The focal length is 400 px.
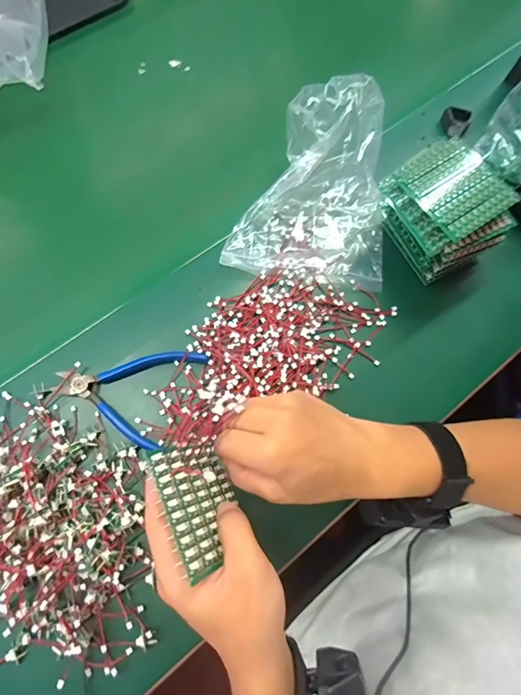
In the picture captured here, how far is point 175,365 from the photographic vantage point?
40.1cm

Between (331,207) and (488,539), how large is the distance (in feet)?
1.19

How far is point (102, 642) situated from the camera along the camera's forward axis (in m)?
0.33

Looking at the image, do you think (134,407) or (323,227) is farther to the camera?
(323,227)

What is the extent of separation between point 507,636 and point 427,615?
97 millimetres

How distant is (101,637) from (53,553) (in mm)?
78

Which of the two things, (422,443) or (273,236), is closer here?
(422,443)

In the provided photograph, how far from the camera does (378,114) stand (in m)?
0.44

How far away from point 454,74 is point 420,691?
4.246ft

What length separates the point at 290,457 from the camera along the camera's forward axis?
257 mm

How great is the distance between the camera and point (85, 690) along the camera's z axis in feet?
1.05

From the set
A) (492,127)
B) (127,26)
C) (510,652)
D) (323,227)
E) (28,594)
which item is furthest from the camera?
(127,26)

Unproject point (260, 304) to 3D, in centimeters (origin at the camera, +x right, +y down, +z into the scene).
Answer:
(0.0, -4.5, 41.7)

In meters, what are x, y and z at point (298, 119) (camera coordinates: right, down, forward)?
(0.040, -0.239, 0.421)

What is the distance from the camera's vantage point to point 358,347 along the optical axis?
413mm

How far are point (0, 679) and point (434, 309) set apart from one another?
1.694 feet

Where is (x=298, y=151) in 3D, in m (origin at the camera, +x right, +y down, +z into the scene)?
(0.042, -0.216, 0.443)

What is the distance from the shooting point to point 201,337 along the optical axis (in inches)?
15.90

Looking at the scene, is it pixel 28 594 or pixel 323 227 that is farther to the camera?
pixel 323 227

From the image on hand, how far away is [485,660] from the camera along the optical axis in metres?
0.27

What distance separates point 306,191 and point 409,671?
46.7cm

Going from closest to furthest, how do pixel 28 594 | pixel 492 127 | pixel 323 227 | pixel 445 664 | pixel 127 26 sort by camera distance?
pixel 445 664 < pixel 28 594 < pixel 323 227 < pixel 492 127 < pixel 127 26

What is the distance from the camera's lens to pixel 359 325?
1.391ft
